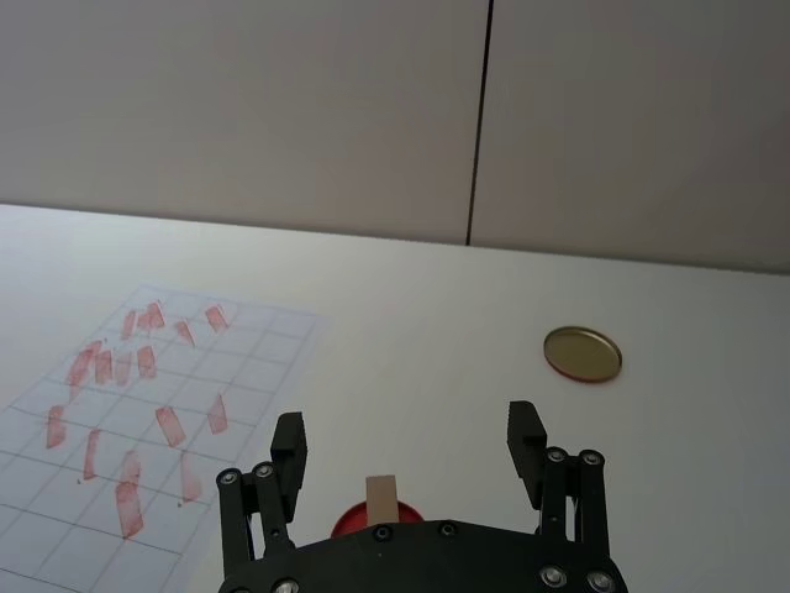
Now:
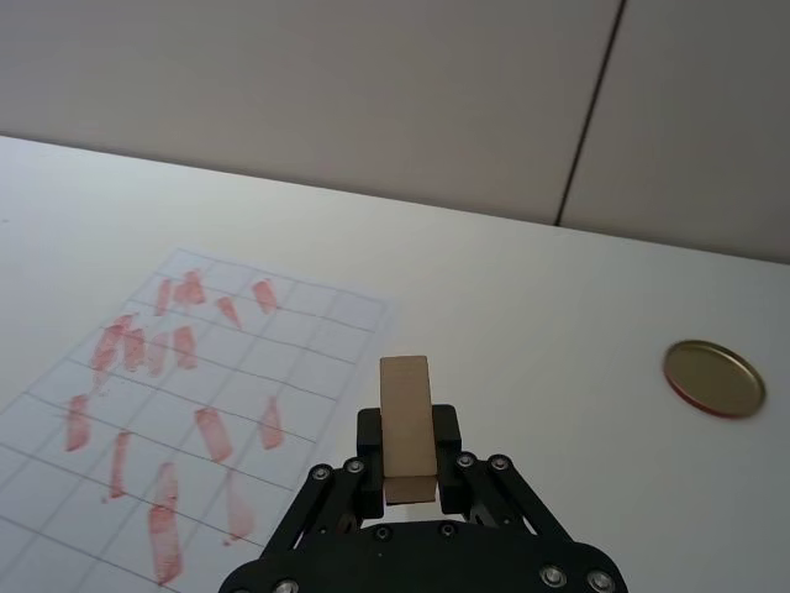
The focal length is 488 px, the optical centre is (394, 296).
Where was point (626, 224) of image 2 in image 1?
[521, 240]
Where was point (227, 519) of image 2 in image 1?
[181, 487]
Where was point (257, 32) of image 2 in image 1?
[202, 106]
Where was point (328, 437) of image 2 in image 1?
[265, 422]
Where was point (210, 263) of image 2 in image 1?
[169, 295]
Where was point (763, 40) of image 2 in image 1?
[587, 91]
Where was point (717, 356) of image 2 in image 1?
[585, 336]
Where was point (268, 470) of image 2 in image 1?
[215, 449]
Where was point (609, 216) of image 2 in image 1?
[506, 235]
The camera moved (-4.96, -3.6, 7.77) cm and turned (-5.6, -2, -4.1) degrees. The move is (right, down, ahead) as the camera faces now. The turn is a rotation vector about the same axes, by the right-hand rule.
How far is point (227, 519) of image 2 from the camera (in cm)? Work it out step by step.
Same point in image 1: (181, 487)
Lens distortion: small
Corrected for the turn = (181, 487) rotated by (5.6, 2, 4.1) degrees = (196, 417)
Disparity in y = 417 - 519 = -102 px
Pixels from centre = 417 - 296 = 121 px
Depth = (focal length · move down - pixels from centre · move ahead) / disparity = (488 · (-3.6) - 121 · 7.77) / (-102) = (-1756.8 - 940.17) / (-102) = -2696.97 / (-102) = 26.4 cm
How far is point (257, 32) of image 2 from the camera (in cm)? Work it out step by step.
Same point in image 1: (202, 106)
Lens distortion: small
Corrected for the turn = (202, 106) rotated by (5.6, 2, 4.1) degrees = (229, 38)
Disparity in x = 229 - 257 = -28 px
Pixels from centre = 229 - 394 = -165 px
Depth = (focal length · move right - pixels from centre · move ahead) / disparity = (488 · (-4.96) - (-165) · 7.77) / (-28) = (-2420.48 - (-1282.05)) / (-28) = -1138.43 / (-28) = 40.7 cm
